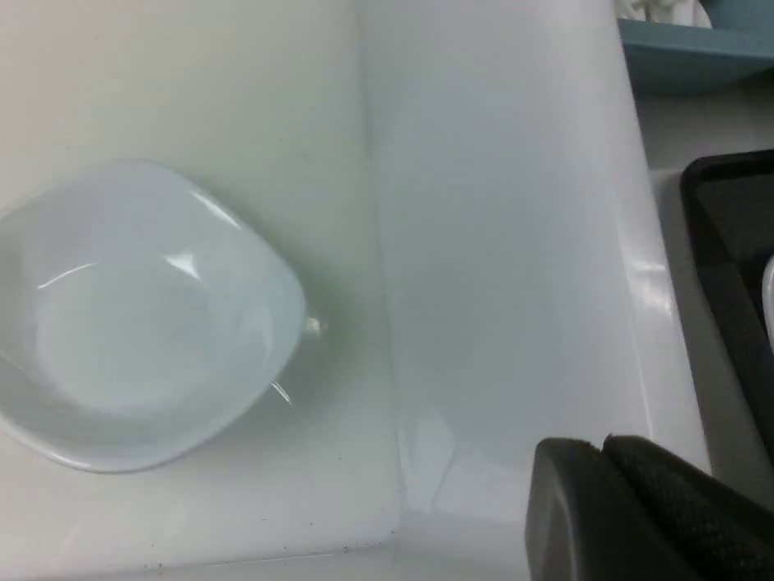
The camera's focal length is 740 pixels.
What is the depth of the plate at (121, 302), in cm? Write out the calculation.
True size ≈ 12.8 cm
Edge pixels: (37, 195), (206, 440)
Size in pixels = √((206 - 37)² + (440 - 195)²) = 298 px
Depth = focal length × true size / size in pixels = 740 × 12.8 / 298 = 31.8 cm
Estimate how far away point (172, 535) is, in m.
0.297
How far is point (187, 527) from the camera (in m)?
0.300
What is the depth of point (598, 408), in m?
0.227
